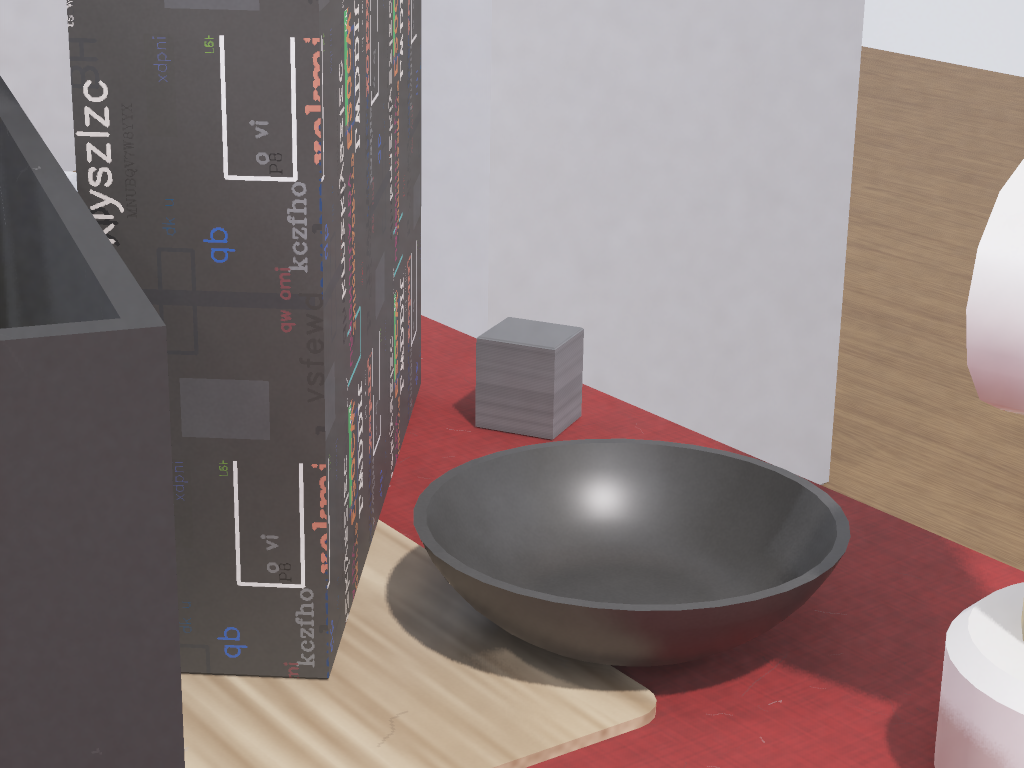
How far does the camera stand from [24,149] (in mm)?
390

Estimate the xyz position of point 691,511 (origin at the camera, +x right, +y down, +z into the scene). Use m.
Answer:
(0.045, 0.032, 0.495)

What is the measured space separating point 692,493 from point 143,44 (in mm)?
186

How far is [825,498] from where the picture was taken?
47.0cm

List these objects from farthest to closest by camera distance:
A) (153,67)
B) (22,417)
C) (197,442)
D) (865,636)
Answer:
(865,636)
(197,442)
(153,67)
(22,417)

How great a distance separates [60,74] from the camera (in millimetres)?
4288

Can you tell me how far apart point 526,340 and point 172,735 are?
29.2 centimetres

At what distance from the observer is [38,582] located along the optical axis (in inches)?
11.36

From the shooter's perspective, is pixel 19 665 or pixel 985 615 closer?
pixel 19 665

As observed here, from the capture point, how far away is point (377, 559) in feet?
1.631

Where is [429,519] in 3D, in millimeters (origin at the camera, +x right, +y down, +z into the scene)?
(-19, 32, 458)

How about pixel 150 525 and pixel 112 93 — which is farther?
pixel 112 93

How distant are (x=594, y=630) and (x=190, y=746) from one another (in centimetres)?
8.8

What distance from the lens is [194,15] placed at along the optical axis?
38.8 centimetres

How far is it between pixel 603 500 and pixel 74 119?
0.567ft

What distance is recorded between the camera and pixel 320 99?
393 millimetres

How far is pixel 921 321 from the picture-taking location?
3.408 m
